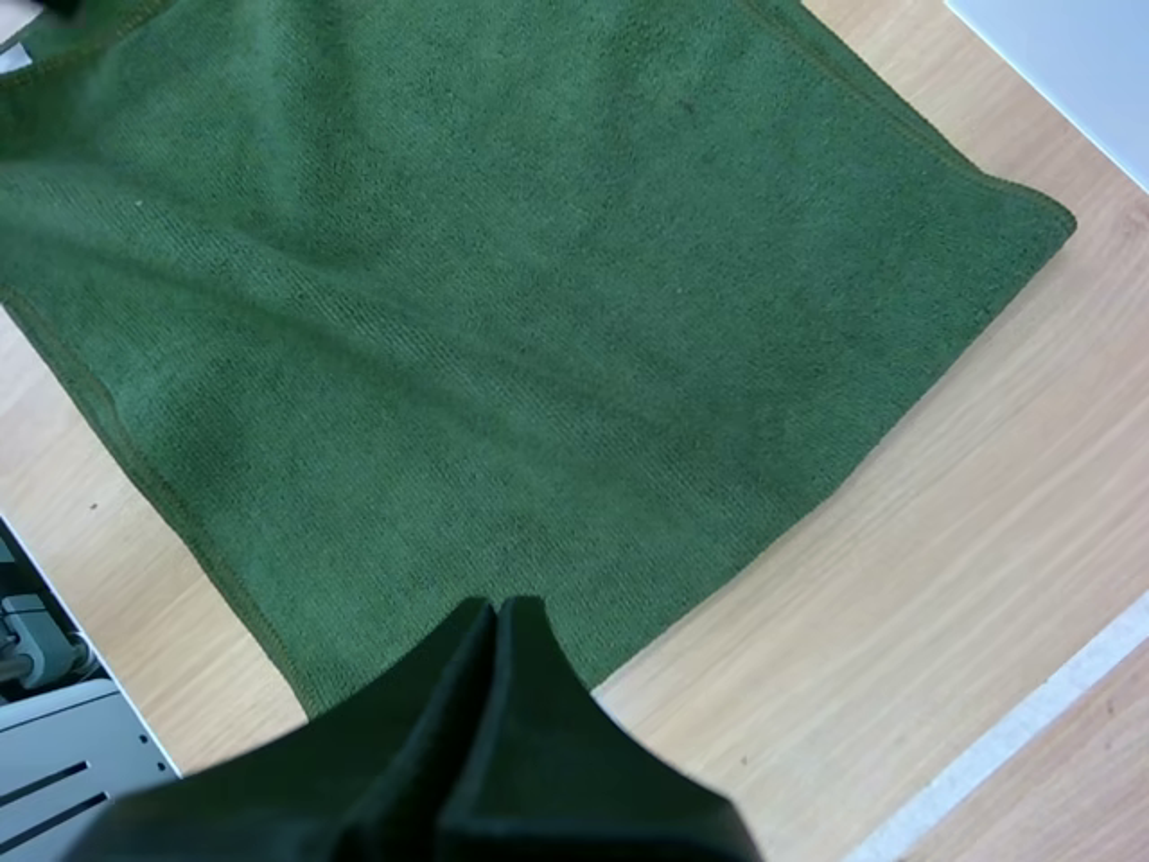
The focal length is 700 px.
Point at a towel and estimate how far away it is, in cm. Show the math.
Location: (505, 306)
Edges: (42, 357), (957, 357)
Size in the image = 957 - 42 = 915 px
Physical size: about 38.2 cm
Distance = focal length * physical size / size in the image = 700 * 38.2 / 915 = 29.2 cm
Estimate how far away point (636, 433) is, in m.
0.277
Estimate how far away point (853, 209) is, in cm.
28.0
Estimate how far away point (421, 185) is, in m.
0.296
